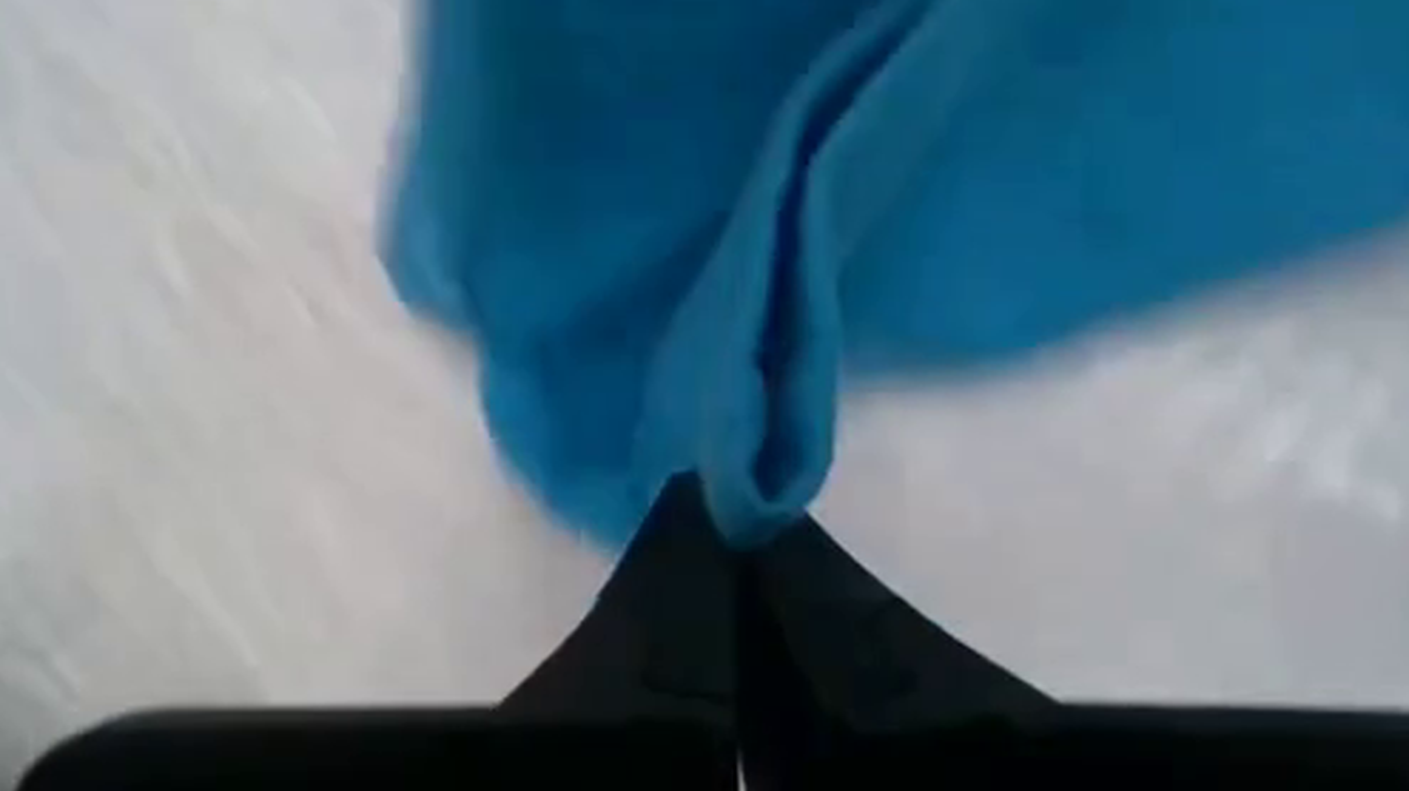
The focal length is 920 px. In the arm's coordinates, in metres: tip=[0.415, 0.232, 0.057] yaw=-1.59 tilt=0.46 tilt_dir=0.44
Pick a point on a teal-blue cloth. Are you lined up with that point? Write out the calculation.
Teal-blue cloth: at (875, 106)
Where the gripper would land: (756, 480)
Error right in the image ≈ 0.020 m
Error up in the image ≈ 0.062 m
Image right, in the arm's axes = (cos(yaw), sin(yaw)) = (cos(-1.59), sin(-1.59)) = (-0.019, -1.000)
Image up, in the arm's axes = (-sin(yaw), cos(yaw)) = (1.000, -0.019)
Move = error right * image right + error up * image up = 0.020 * (-0.019, -1.000) + 0.062 * (1.000, -0.019) = (0.062, -0.021) m
Goal = tip + move = (0.415, 0.232) + (0.062, -0.021) = (0.477, 0.211) m
Distance to move = sqrt(0.062^2 + (-0.021)^2) = 0.065 m
Lined up (within 0.02 m)? 0.065 >= 0.02, so no
